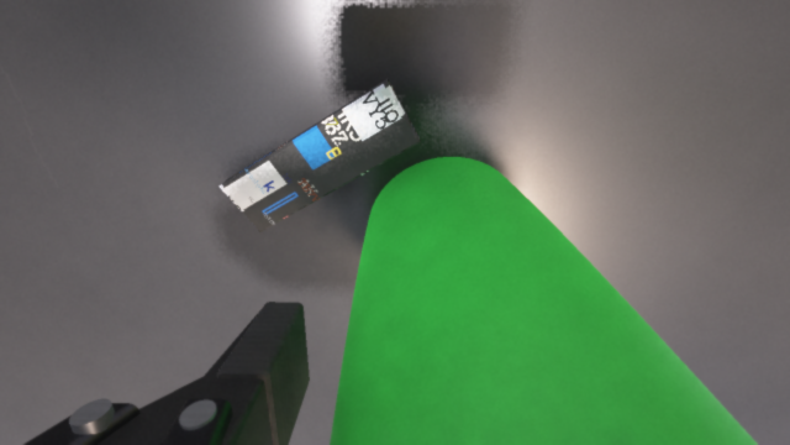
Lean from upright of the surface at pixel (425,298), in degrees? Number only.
1

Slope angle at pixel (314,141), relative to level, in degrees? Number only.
0

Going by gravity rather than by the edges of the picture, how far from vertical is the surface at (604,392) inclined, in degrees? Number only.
0

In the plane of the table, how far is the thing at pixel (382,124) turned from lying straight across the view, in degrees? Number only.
30

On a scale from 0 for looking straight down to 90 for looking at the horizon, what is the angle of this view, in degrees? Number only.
29

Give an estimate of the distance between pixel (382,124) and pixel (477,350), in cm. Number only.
7.6

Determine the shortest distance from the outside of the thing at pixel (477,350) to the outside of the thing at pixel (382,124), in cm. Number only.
0.8

